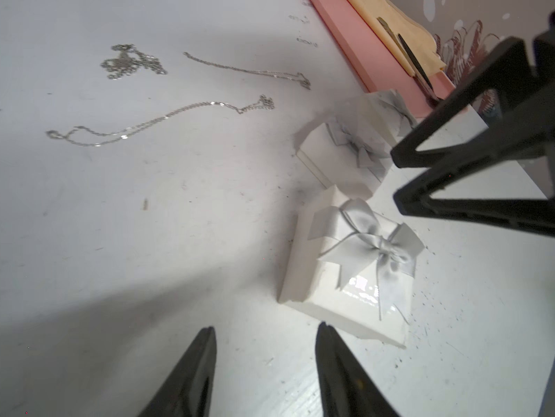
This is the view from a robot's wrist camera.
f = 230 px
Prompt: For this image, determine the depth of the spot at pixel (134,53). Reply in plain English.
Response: Measured from the camera, the spot at pixel (134,53) is 20.0 centimeters away.

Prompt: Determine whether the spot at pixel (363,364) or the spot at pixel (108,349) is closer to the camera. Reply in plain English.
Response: The spot at pixel (363,364) and the spot at pixel (108,349) differ in depth, and the closer of them is the spot at pixel (108,349).

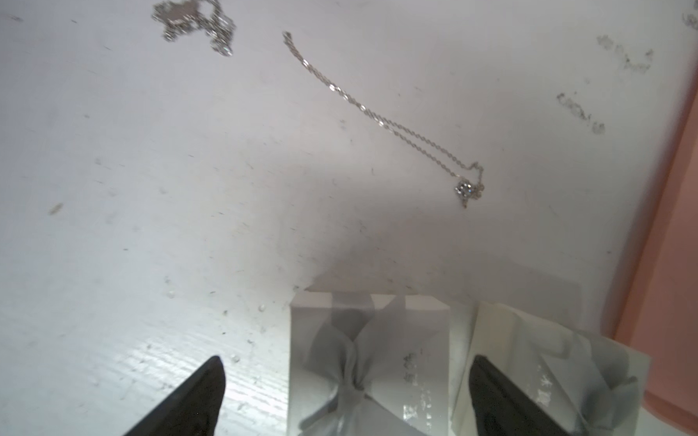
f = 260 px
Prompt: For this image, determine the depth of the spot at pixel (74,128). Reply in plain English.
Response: Measured from the camera, the spot at pixel (74,128) is 14.8 centimeters away.

